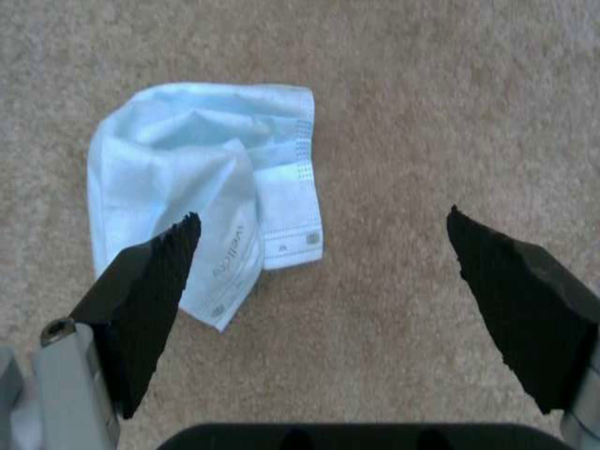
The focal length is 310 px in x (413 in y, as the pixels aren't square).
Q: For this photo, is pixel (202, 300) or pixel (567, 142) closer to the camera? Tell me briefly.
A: Pixel (202, 300), it seems.
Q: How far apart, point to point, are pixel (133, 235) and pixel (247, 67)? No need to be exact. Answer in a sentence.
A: It's about 99 mm.
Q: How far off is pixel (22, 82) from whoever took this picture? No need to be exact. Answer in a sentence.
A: The camera is 162 mm from pixel (22, 82).
